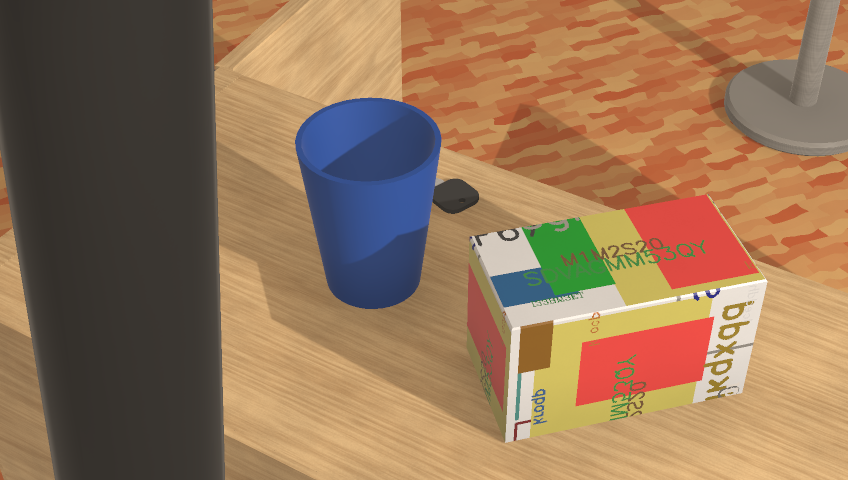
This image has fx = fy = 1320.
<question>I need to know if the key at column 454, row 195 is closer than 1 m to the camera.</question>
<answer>yes</answer>
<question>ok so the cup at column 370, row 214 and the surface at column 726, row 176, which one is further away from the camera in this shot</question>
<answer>the surface at column 726, row 176</answer>
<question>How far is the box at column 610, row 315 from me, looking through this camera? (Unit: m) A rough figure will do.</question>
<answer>0.57 m</answer>
